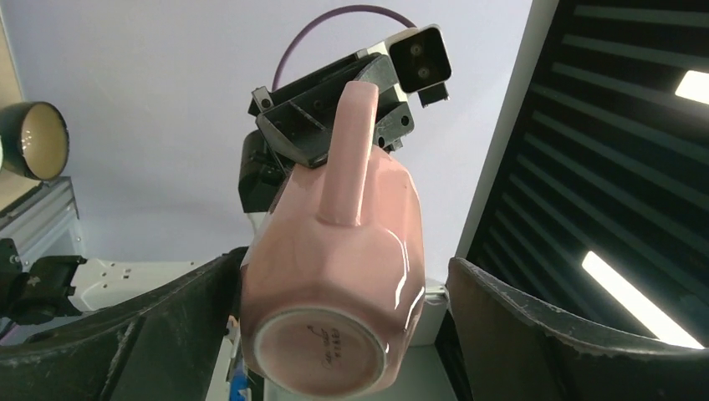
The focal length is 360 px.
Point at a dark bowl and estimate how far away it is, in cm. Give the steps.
Location: (33, 140)
Edge pixels: (34, 102), (34, 179)
Size in pixels = 179 − 102 = 77 px
Physical size ≈ 11.5 cm
Distance = focal length × physical size ÷ size in pixels = 360 × 11.5 ÷ 77 = 53.8 cm
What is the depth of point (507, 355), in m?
0.088
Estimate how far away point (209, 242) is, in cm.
85.5
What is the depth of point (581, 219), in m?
1.979
